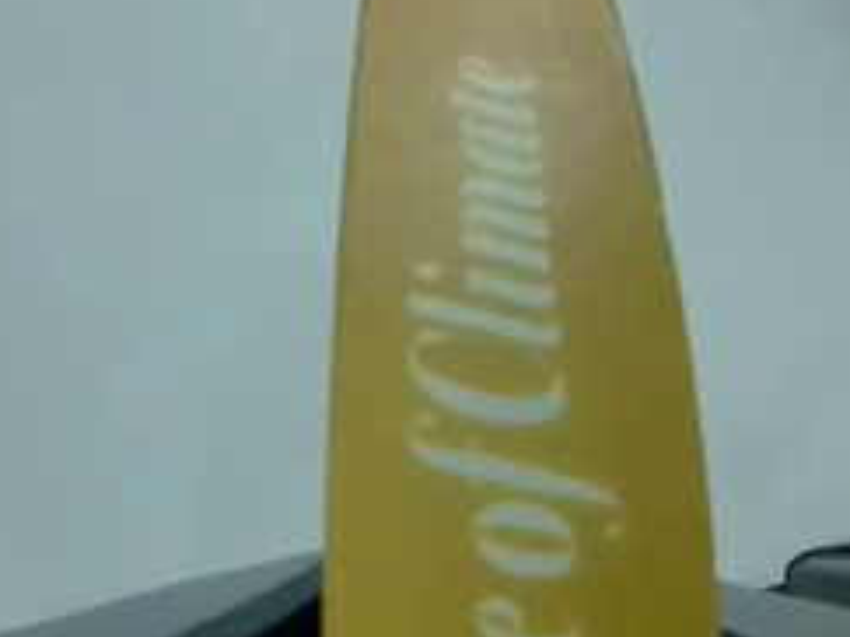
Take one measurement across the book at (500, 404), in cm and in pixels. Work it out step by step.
Actual size ≈ 5.3 cm
Edges: (330, 404), (694, 404)
Size in the image = 694 - 330 = 364 px
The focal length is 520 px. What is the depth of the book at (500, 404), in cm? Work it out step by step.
Distance = focal length * actual size / size in the image = 520 * 5.3 / 364 = 7.6 cm
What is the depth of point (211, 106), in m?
0.49
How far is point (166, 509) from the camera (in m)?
0.48
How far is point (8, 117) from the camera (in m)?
0.41
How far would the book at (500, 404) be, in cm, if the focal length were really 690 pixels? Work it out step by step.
Distance = focal length * actual size / size in the image = 690 * 5.3 / 364 = 10.0 cm
